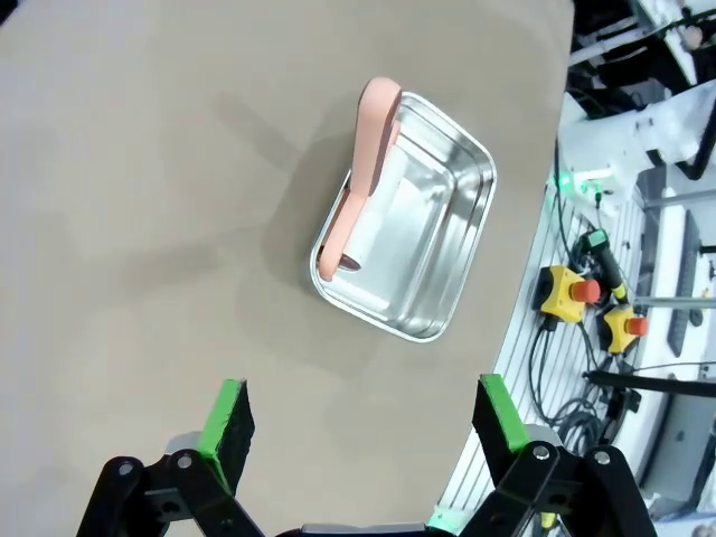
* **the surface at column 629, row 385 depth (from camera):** 56 centimeters
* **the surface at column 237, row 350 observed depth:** 30 centimeters
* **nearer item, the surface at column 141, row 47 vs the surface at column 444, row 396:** the surface at column 141, row 47
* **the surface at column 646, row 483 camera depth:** 75 centimeters
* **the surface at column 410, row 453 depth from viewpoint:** 37 centimeters
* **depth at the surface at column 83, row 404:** 25 centimeters
